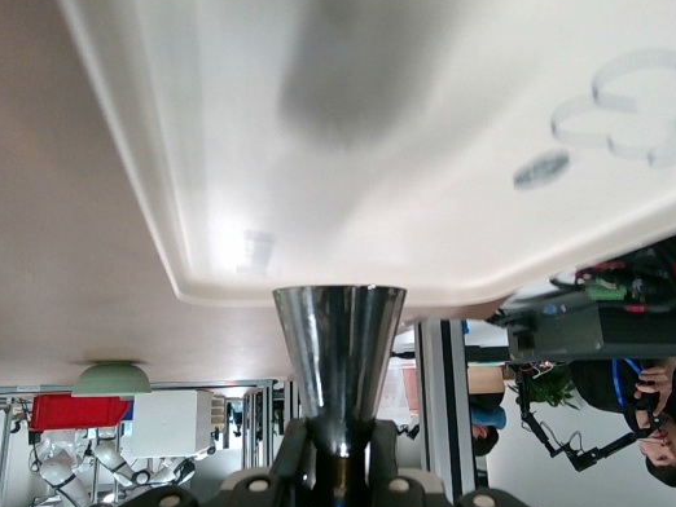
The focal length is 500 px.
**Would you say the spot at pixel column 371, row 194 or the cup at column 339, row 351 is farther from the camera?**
I think the spot at pixel column 371, row 194.

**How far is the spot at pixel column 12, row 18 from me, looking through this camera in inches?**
4.4 inches, roughly.

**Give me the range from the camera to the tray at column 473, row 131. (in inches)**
6.1 inches, roughly.

